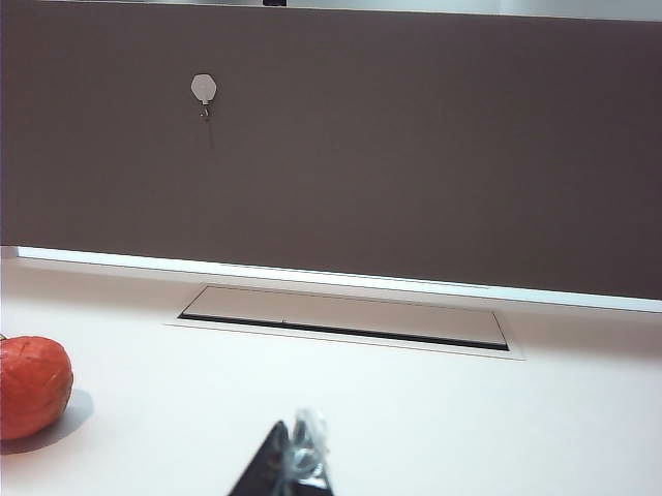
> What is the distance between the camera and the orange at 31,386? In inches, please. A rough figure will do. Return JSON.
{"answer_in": 13}
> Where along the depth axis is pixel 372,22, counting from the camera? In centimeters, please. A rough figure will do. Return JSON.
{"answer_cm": 53}
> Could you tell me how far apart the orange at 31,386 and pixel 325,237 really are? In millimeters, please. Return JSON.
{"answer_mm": 369}
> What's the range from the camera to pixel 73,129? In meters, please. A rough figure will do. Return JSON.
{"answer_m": 0.61}
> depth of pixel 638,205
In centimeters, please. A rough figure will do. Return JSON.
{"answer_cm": 57}
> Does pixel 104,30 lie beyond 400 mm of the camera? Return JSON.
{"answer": true}
